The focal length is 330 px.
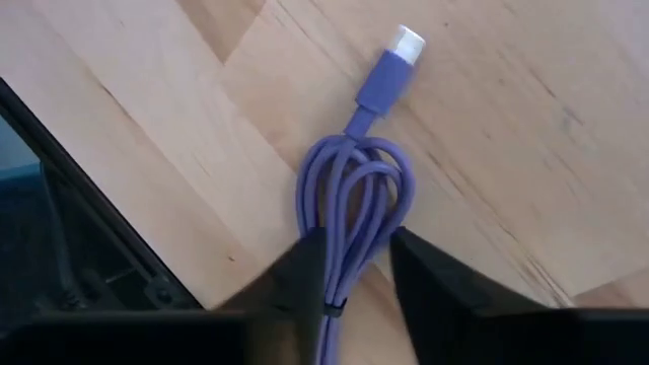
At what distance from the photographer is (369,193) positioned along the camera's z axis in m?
0.09

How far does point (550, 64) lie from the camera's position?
62 millimetres

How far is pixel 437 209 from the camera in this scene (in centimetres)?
7.7

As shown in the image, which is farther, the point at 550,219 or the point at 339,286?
the point at 339,286

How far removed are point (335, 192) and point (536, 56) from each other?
50 millimetres

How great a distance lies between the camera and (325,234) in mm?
94

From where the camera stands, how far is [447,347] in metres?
0.07

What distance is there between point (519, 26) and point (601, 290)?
6.0 centimetres

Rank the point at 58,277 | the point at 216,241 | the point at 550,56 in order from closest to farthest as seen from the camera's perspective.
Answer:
the point at 550,56
the point at 216,241
the point at 58,277

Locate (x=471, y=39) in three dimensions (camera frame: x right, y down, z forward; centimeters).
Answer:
(2.8, -2.8, 6.4)

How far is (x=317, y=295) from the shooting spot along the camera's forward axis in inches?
3.35

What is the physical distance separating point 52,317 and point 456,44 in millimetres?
76

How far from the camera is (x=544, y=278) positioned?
0.07 meters

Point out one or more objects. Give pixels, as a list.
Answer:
- purple USB cable (354, 198)
- dark tie (330, 308)

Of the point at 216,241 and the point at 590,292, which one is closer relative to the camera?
the point at 590,292

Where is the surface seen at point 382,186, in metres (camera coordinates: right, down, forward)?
(0.014, 0.001, 0.088)

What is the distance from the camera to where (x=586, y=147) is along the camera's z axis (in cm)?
6.3

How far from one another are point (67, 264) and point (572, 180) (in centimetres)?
18.7
